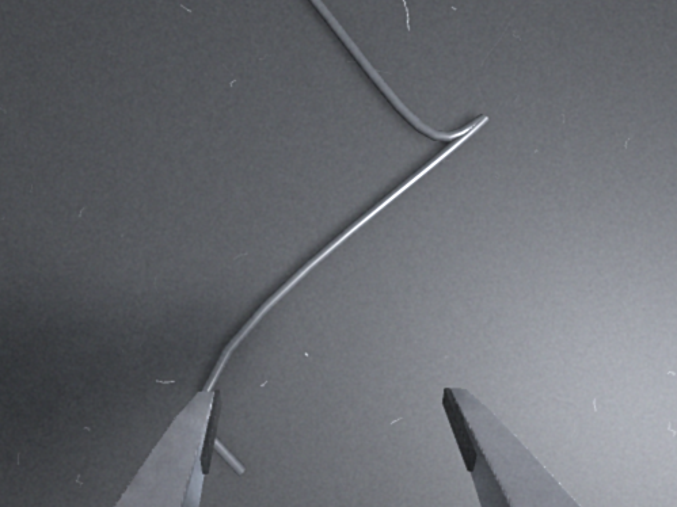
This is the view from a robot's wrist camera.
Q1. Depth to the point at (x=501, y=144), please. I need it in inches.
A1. 10.6 in.

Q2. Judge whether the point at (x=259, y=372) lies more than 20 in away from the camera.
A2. No.

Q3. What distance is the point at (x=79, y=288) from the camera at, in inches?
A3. 10.3 in.

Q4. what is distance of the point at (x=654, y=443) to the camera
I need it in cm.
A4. 24.8 cm.

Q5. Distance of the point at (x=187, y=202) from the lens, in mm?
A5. 268 mm.

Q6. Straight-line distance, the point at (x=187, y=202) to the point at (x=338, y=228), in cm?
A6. 8.4 cm.

